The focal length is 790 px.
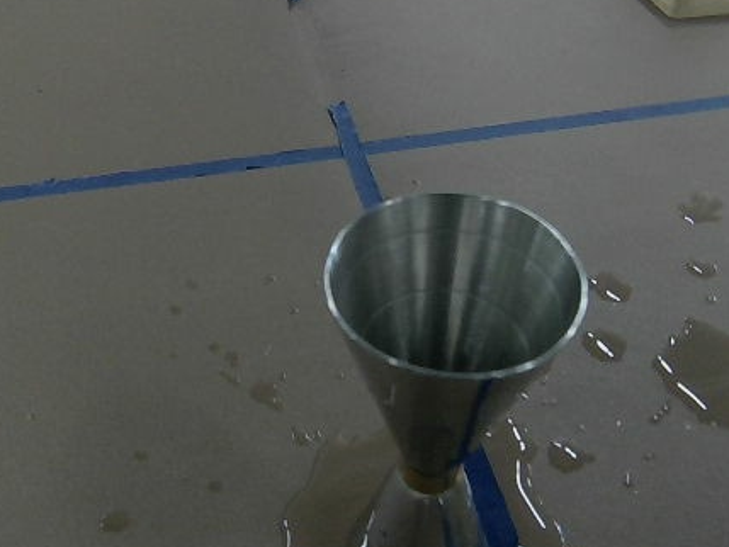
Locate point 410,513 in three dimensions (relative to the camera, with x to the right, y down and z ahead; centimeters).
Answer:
(1.2, 6.4, 21.2)

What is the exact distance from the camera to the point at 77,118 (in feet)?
1.196

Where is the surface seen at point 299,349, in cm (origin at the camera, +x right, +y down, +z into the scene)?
(-2.3, 2.6, 27.7)

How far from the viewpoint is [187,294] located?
0.962 ft

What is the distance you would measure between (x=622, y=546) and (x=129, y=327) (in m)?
0.177

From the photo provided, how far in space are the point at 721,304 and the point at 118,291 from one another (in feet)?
0.735

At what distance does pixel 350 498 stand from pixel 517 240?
11.3 cm

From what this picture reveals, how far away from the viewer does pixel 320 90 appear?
0.382 metres

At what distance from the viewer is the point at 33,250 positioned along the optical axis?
0.307m

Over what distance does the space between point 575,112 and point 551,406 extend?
0.167 meters

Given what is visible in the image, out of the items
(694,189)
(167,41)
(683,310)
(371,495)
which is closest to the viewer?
(371,495)

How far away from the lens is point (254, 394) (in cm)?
26.4

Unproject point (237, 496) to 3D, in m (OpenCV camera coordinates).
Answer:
(-0.038, 0.067, 0.239)

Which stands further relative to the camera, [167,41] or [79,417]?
[167,41]

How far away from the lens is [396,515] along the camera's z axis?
0.215 m

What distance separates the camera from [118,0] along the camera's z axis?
17.20 inches

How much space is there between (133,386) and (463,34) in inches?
10.20

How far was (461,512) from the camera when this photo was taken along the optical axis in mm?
217

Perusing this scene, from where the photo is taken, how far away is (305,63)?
39.8 centimetres

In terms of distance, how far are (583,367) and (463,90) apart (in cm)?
16.7

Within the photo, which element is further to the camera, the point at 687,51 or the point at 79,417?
the point at 687,51

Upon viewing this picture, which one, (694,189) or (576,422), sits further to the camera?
(694,189)

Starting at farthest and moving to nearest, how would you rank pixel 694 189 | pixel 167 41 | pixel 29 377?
pixel 167 41
pixel 694 189
pixel 29 377
